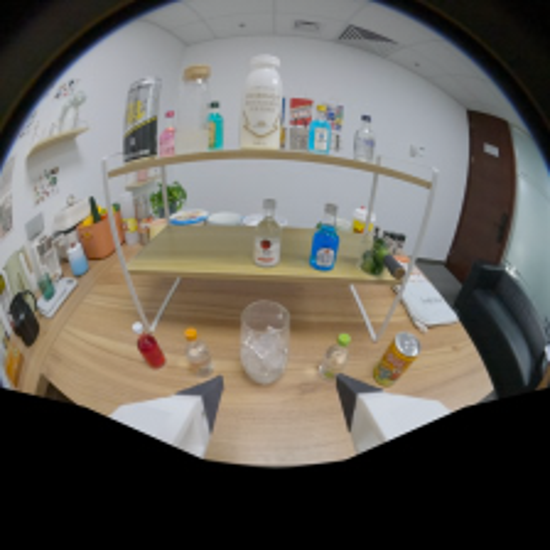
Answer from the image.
(1) What's the depth to the bottles at <266, 236> (mm)?
Solution: I'd estimate 293 mm.
(2) Can you tell me which is farther away, point <308, 278> or point <317, 158>?
Solution: Point <308, 278>.
(3) What is the distance between the camera and the can at <396, 359> (mm)?
Solution: Roughly 277 mm from the viewpoint.
(4) which is deeper point <367, 379> or point <403, 151>
Solution: point <403, 151>
(5) Depth-wise, how much farther is point <340, 205> than point <116, 244> (mm)?
Solution: My estimate is 1743 mm.
(6) Estimate the camera's range to point <229, 352>. Answer in mm.
Solution: 372 mm or so.
